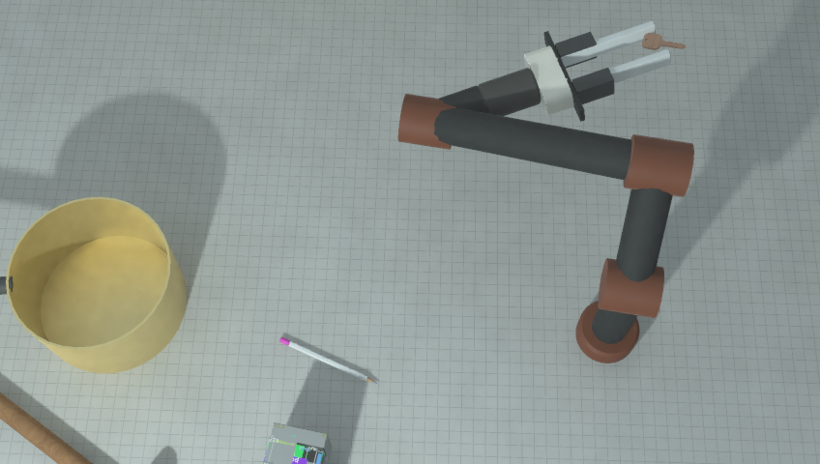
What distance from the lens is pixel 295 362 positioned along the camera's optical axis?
1365 millimetres

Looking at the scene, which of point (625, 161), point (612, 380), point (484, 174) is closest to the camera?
point (625, 161)

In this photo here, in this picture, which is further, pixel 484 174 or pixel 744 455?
pixel 484 174

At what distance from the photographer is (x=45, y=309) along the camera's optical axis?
1.391 meters

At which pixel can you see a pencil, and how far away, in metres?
(326, 360), 1.360 metres

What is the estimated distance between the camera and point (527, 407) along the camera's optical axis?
1.341m

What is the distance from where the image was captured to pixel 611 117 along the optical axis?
150.6cm

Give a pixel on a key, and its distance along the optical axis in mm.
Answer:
(658, 42), 1287 mm

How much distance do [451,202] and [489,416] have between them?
0.300m

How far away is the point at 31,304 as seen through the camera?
1.359 metres

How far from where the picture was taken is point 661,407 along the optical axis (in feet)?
4.397

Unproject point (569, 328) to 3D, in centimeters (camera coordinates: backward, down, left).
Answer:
(-138.2, 12.6, -20.8)

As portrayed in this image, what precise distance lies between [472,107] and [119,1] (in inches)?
24.90

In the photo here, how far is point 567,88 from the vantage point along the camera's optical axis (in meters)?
1.259

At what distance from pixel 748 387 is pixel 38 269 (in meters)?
0.926

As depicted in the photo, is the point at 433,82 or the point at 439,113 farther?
the point at 433,82

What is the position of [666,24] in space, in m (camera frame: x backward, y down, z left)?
(-1.567, -0.307, -0.380)

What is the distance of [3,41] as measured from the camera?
5.122 ft

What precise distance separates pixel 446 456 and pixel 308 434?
0.181 m
